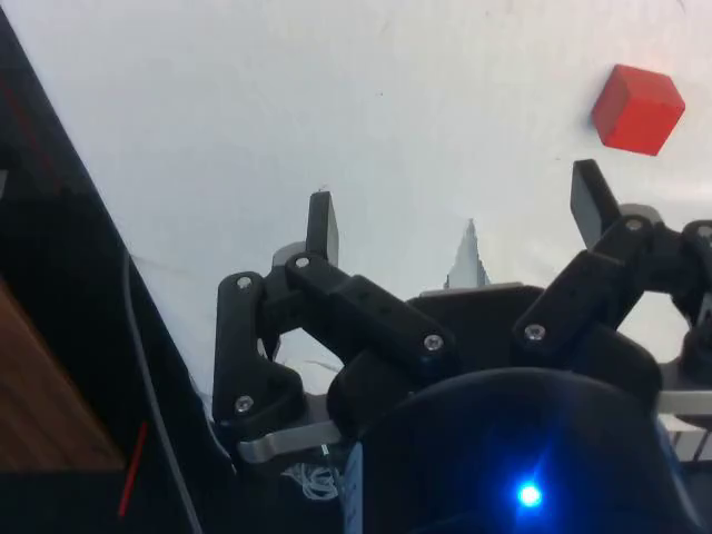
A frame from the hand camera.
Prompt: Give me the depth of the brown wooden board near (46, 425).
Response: Around 107.6 cm

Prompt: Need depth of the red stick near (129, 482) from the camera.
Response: Around 117.1 cm

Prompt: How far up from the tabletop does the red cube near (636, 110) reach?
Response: Around 5.2 cm

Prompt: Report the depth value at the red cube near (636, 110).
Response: Around 53.8 cm

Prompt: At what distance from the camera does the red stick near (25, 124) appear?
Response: Around 123.6 cm

